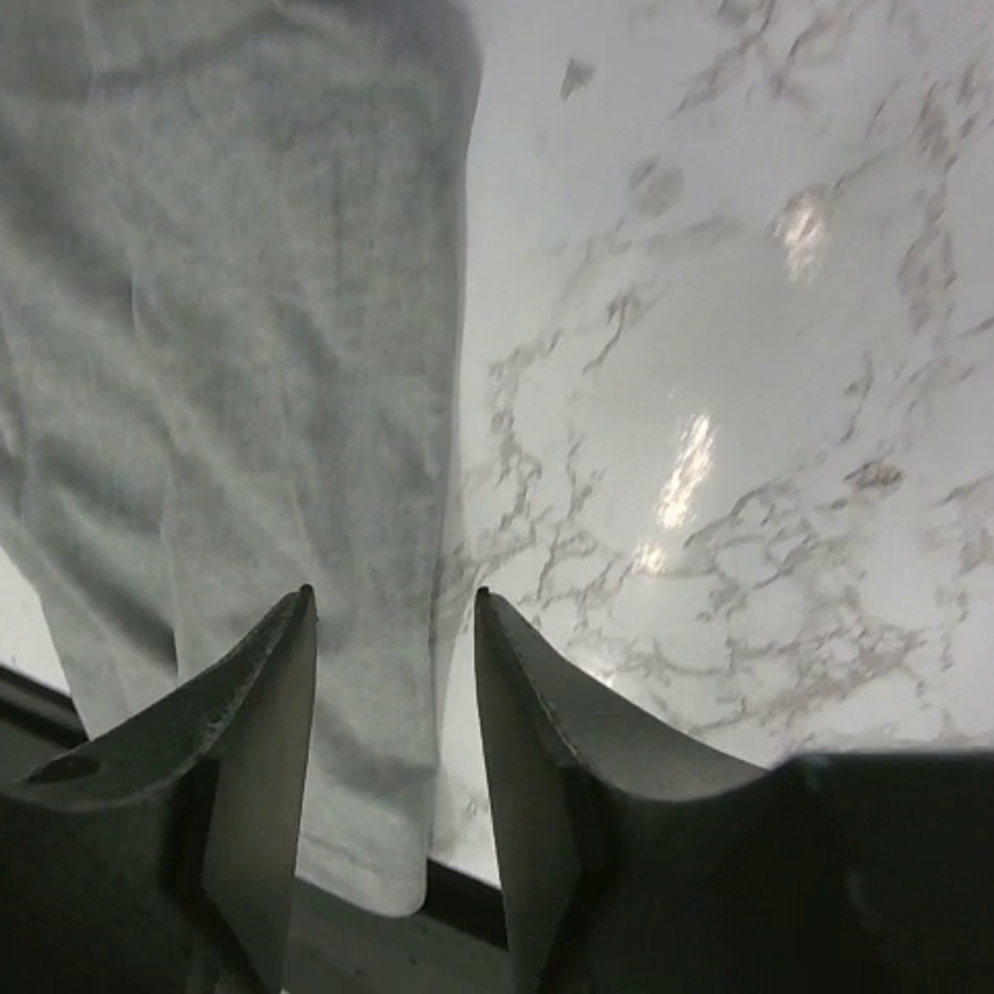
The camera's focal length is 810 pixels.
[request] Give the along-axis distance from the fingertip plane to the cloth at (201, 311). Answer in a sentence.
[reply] The along-axis distance from the fingertips to the cloth at (201, 311) works out to 12.9cm.
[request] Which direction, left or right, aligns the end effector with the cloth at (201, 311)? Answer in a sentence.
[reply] To bring the tool in line with the cloth at (201, 311), nudge it left.
